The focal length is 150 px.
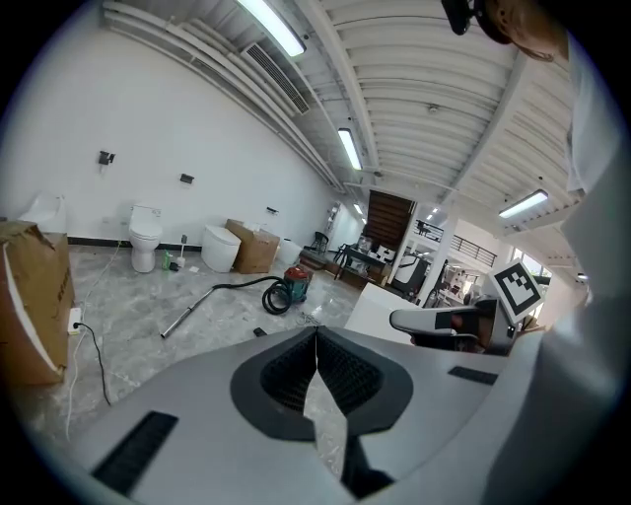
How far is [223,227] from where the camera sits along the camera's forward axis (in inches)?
92.86

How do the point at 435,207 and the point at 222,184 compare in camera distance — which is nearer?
the point at 222,184

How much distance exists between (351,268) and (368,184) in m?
2.325

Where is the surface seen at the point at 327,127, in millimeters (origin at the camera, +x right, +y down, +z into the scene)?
(264, -2399, 2314)

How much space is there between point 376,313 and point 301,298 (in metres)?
0.979

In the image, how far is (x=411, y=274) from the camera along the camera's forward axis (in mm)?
3522

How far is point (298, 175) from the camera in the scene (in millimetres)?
3330

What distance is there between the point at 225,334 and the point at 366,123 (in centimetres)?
300.2

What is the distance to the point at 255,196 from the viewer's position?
2662 millimetres

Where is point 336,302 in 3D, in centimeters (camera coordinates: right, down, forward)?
(37.0, 77.1, 234.2)

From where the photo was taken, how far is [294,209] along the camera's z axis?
373.3cm

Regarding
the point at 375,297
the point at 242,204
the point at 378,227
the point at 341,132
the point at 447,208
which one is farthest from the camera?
the point at 378,227

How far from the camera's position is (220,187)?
2037 mm

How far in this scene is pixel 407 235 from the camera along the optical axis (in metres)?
3.485

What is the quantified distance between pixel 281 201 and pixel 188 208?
6.319 feet

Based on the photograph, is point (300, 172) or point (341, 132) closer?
point (341, 132)

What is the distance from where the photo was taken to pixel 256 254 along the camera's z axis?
214.0cm
